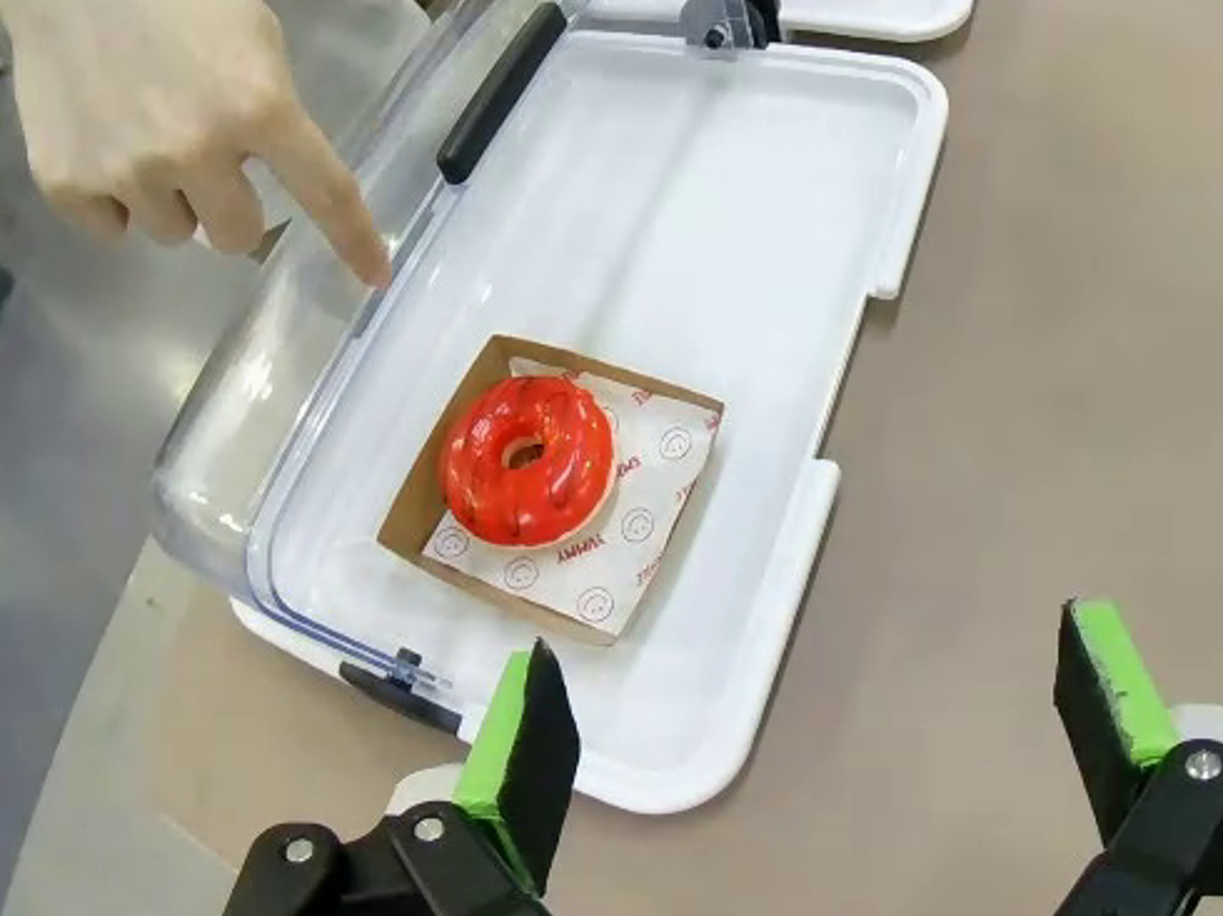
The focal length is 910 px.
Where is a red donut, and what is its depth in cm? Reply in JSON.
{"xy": [527, 455], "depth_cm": 42.0}
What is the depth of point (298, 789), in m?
0.372
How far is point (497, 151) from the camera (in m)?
0.562
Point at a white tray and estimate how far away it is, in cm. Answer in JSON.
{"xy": [690, 218], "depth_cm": 52.9}
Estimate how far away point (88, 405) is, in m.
1.484
